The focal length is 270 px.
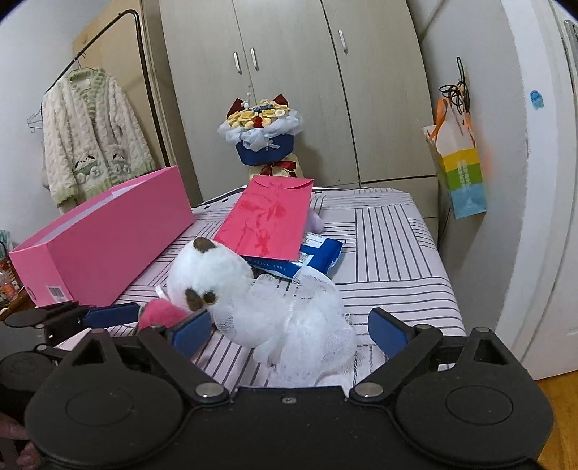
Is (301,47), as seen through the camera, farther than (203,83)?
No

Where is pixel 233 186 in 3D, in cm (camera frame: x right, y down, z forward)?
(-24.3, -29.3, 115.6)

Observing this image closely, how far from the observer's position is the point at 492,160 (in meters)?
0.497

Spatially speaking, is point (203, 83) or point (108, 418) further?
point (203, 83)

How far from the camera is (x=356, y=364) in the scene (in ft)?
0.528

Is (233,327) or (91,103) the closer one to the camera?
(233,327)

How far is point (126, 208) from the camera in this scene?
0.316 meters

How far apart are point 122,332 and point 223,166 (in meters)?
1.008

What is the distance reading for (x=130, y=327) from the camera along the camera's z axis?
0.234m

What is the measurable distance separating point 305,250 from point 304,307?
11.4 centimetres

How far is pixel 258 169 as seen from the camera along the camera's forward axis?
0.903 meters

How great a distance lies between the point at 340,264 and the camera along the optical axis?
27.6 centimetres

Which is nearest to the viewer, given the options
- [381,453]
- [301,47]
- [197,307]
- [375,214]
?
[381,453]

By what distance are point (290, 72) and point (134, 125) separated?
790 mm

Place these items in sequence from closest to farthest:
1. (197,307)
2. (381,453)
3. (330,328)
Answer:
1. (381,453)
2. (330,328)
3. (197,307)

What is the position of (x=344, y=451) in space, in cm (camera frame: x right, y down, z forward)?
(1.0, 3.6, 3.9)

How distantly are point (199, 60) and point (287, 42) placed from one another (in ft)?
1.263

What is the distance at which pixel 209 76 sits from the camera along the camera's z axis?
0.930 meters

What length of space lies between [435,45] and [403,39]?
0.454 ft

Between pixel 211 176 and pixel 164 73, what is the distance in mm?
687

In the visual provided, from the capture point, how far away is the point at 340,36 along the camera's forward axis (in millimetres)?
785

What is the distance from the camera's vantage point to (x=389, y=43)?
2.511 feet

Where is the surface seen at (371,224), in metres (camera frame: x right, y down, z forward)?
(0.109, -0.037, 0.345)
